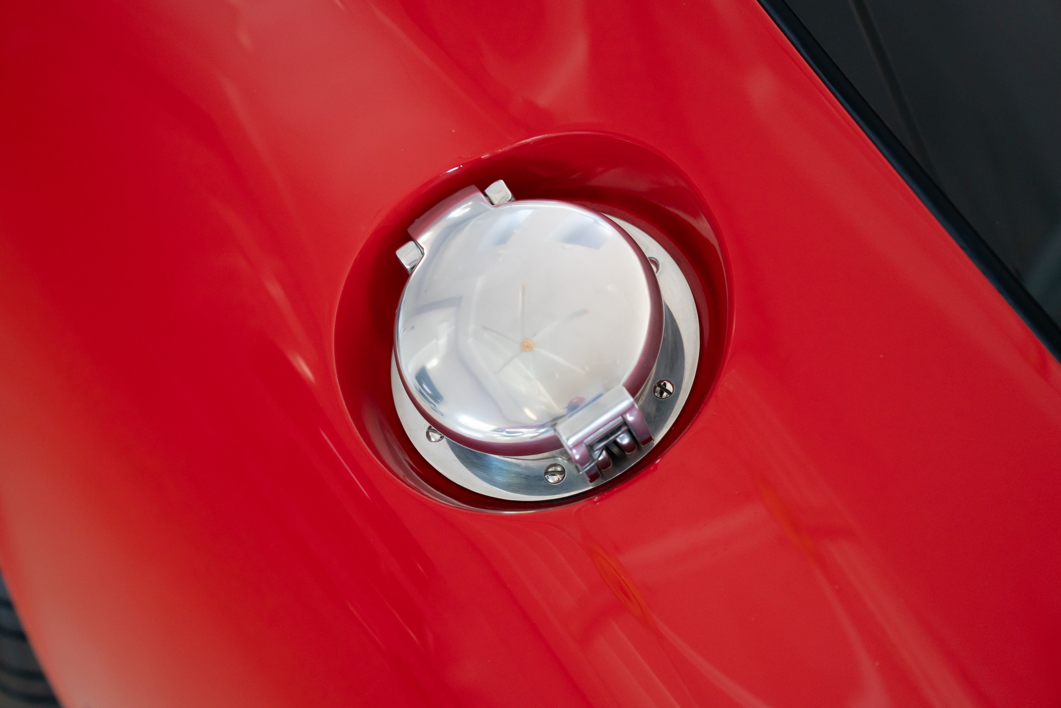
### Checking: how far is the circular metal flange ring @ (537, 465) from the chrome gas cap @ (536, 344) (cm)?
Around 5.9 cm.

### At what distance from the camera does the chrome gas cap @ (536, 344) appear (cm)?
The depth is 33.5 cm.

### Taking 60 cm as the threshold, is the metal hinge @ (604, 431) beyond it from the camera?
No.

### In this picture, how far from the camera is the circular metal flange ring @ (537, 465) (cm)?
That's 36.8 cm.

